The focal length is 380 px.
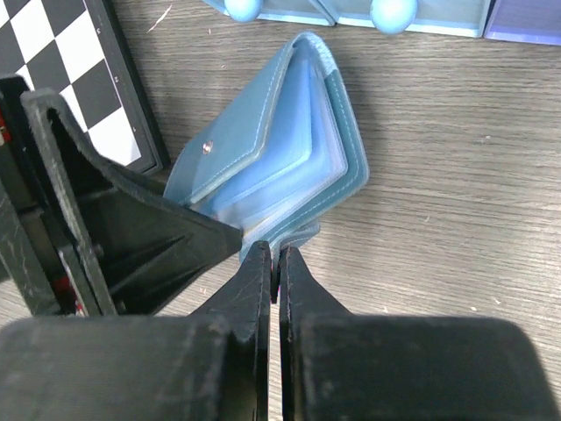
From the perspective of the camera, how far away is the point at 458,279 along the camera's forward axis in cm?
19.4

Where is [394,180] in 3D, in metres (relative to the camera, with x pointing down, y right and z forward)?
(-0.016, 0.061, 0.203)

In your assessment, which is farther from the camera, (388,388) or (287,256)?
(287,256)

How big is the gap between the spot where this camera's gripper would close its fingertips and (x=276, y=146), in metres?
0.050

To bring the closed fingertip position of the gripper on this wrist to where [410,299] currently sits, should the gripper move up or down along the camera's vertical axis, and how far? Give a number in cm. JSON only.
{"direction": "down", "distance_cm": 3.1}

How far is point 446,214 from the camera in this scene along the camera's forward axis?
0.635 ft

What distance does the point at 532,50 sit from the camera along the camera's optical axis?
0.172 metres

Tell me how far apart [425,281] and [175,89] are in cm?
19.7

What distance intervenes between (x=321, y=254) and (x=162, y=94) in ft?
0.500

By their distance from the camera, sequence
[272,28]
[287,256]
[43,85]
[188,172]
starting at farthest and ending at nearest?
[43,85], [272,28], [188,172], [287,256]

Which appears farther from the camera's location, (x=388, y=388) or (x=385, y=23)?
(x=385, y=23)

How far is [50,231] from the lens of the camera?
0.460 feet

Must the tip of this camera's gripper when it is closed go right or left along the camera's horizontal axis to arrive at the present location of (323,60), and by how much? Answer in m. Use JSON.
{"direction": "right", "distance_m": 0.021}

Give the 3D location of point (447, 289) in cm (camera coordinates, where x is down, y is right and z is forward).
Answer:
(4.2, 8.8, 19.7)

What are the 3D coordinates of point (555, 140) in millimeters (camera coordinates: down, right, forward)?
(-32, 127, 172)

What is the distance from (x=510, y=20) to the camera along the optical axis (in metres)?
0.156

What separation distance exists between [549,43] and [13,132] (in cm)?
22.4

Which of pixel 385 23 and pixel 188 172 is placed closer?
pixel 385 23

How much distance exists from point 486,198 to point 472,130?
3.4 cm

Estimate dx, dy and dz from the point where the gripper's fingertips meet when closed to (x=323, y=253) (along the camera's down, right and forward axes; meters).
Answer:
(0.008, 0.026, 0.074)

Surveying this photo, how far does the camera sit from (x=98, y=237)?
0.151 metres

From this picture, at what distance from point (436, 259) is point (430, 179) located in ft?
0.138

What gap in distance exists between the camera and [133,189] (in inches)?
5.90

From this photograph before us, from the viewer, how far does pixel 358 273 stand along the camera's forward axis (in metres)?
0.216

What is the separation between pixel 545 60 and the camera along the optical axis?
0.559ft

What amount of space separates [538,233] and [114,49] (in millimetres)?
266

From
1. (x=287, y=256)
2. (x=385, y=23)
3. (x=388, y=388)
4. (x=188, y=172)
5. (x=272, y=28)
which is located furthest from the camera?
(x=272, y=28)
